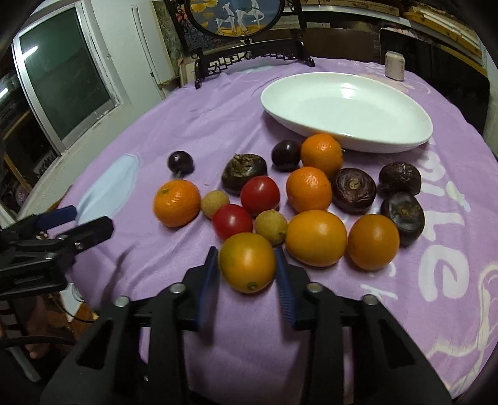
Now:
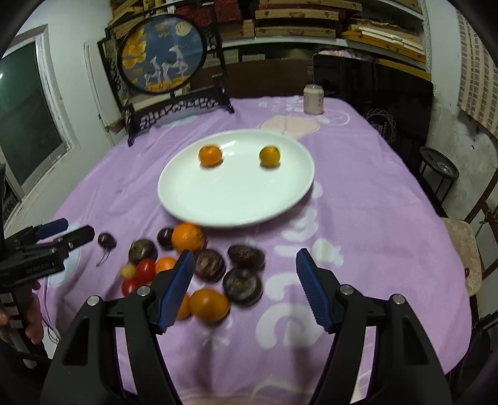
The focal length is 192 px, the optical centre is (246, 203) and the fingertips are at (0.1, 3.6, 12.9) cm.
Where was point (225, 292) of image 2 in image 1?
[392, 221]
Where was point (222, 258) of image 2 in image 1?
[373, 180]
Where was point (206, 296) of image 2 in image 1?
[378, 227]
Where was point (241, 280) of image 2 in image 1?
[407, 207]
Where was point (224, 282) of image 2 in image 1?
[383, 209]
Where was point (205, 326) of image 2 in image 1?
[360, 276]
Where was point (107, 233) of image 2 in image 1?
[184, 152]
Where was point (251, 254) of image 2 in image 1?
[411, 176]
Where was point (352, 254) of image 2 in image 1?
[473, 203]
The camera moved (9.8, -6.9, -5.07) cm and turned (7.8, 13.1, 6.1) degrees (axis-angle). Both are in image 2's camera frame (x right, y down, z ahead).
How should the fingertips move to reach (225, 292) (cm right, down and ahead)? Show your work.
Match in image 1: (392, 221)
Lens distortion: too large to triangulate
Depth ~ 17.7 cm
Right of the camera ~ -2.1 cm
Down from the camera ~ 8.9 cm
Offset = (right, down, depth) - fingertips = (-2.1, 8.9, 17.7) - (0.1, 3.6, 12.9) = (-2.2, 5.3, 4.8) cm
If I closed now, would that point be between the fingertips? no
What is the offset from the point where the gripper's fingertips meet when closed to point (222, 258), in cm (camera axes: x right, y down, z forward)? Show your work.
Match in image 1: (373, 180)
Lens distortion: too large to triangulate
Depth ~ 20.5 cm
Right of the camera ~ -2.7 cm
Down from the camera ~ 6.1 cm
Offset = (right, down, depth) - fingertips = (-2.7, 6.1, 20.5) - (0.1, 3.6, 12.9) = (-2.8, 2.5, 7.6) cm
If I closed now, would that point be between the fingertips? no
